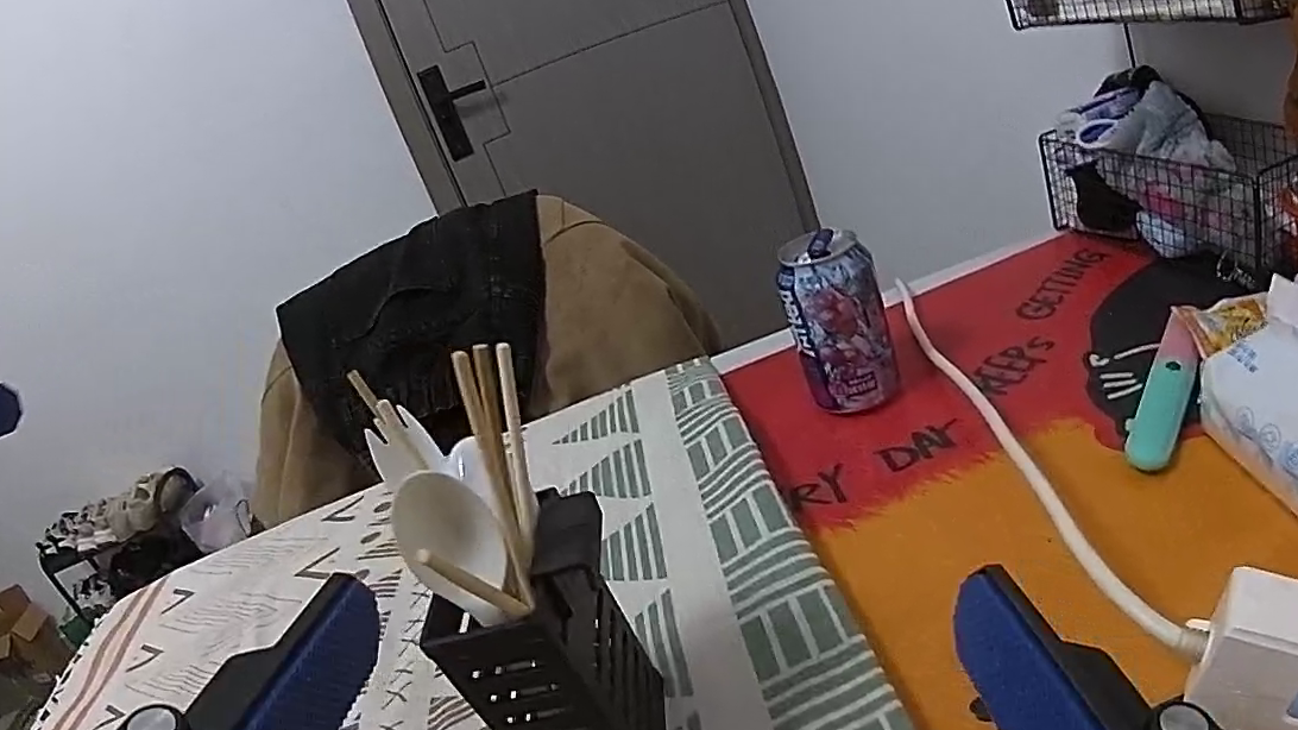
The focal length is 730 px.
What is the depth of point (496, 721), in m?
0.24
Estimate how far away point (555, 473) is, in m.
0.53
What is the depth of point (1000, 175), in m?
0.94
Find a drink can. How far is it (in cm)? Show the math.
Location: (840, 321)
Edges: (814, 231), (858, 414)
Apparent span = sqrt((858 - 814)**2 + (414 - 231)**2) = 188 px
Actual span ~ 12.4 cm
Distance from the camera = focal length * actual span / apparent span = 730 * 12.4 / 188 = 48.1 cm
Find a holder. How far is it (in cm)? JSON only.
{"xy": [562, 690], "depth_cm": 23.2}
